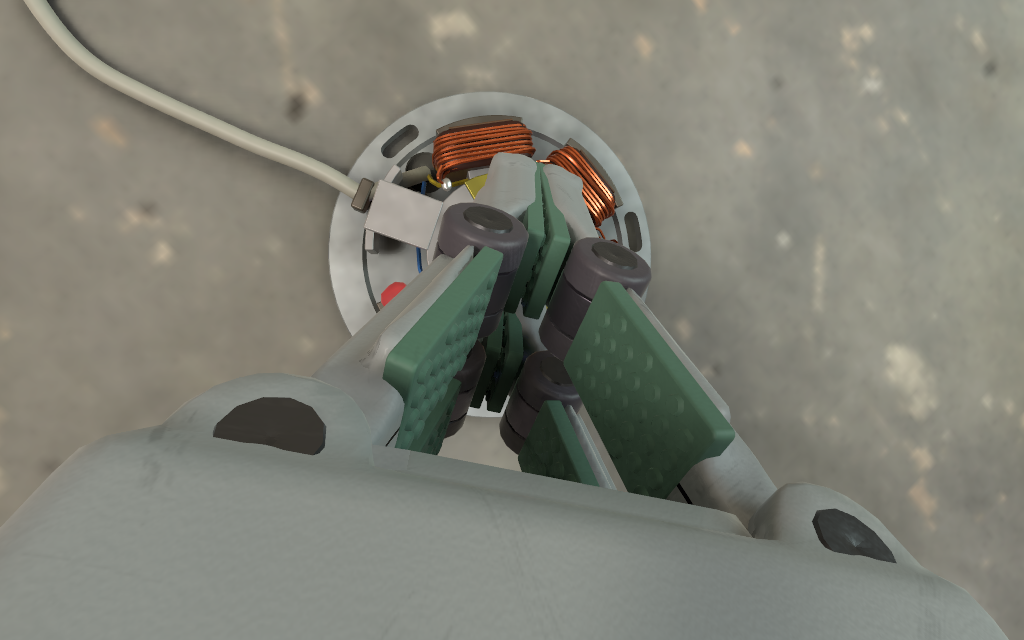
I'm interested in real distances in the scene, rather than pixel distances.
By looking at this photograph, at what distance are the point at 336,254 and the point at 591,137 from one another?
0.366 ft

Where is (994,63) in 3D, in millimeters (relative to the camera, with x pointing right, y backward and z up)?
(232, -228, 124)

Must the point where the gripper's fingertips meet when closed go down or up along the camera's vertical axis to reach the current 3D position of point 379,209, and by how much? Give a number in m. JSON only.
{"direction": "up", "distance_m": 0.024}

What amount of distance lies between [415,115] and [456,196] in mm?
42

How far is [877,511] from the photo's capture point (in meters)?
0.227

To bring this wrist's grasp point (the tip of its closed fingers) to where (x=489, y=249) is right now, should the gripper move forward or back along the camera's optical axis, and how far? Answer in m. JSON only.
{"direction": "back", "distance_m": 0.051}

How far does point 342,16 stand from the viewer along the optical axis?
0.181m

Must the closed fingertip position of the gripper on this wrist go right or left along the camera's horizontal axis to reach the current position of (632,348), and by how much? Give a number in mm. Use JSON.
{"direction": "right", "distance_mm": 18}

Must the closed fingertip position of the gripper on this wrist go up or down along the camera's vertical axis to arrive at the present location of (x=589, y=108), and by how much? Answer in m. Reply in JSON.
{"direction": "up", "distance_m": 0.074}

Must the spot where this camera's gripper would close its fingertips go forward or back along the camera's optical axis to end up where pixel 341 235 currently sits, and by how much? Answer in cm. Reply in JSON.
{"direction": "forward", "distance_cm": 5.1}

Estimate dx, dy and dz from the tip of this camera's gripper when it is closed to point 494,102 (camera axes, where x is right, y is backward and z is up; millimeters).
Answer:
(-7, -58, 72)

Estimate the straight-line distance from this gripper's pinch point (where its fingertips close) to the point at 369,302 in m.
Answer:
0.077

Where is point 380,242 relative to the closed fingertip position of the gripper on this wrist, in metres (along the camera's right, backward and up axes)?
(-0.051, -0.054, 0.016)

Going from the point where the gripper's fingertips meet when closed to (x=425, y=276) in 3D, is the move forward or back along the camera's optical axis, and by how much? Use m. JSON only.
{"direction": "back", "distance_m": 0.054}

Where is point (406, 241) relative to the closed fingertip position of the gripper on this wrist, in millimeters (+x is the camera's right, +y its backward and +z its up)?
(-37, -35, 13)

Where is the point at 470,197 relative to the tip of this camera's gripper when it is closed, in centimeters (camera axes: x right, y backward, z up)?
(-1.5, -4.0, 3.0)

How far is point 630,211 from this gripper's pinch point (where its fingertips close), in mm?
90

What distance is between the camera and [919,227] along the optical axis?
8.84 inches

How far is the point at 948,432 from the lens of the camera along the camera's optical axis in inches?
9.11
